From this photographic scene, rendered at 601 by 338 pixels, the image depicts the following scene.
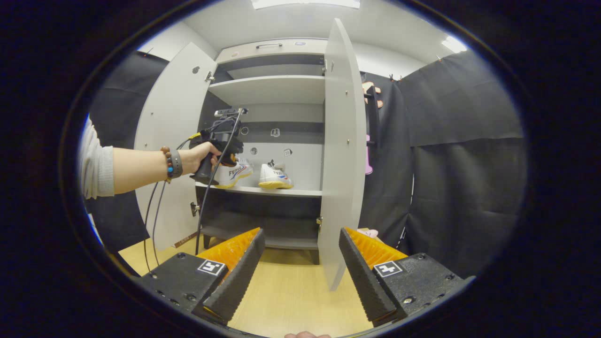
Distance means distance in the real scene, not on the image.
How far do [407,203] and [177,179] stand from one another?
1.39 meters

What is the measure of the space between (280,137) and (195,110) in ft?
1.40

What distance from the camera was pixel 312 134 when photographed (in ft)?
2.30

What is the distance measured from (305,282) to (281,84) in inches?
32.17

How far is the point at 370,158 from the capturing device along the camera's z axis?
991 millimetres

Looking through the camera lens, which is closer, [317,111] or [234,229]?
[234,229]

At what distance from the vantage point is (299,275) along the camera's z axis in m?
0.40

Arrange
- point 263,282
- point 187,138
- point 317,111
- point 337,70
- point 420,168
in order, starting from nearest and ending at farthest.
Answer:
point 337,70, point 263,282, point 187,138, point 317,111, point 420,168

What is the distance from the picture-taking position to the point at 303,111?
2.282 ft

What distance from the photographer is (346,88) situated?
0.727ft

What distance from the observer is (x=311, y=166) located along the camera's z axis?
27.94 inches

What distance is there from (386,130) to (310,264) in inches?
42.86

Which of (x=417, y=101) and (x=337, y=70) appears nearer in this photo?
(x=337, y=70)

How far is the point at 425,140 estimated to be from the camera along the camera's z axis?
0.76 meters

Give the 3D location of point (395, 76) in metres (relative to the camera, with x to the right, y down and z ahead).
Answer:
(0.923, -1.083, 0.951)

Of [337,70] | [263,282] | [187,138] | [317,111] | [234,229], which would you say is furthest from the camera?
[317,111]

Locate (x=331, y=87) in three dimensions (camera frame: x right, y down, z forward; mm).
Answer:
(82, -268, 345)

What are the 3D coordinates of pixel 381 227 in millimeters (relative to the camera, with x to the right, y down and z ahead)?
(621, 485, 985)

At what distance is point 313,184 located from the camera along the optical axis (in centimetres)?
71.4

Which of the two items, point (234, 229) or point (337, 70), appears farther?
point (234, 229)

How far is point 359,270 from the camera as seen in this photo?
76 millimetres

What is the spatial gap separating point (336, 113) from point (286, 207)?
0.56 meters

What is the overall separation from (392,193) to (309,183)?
70.0cm
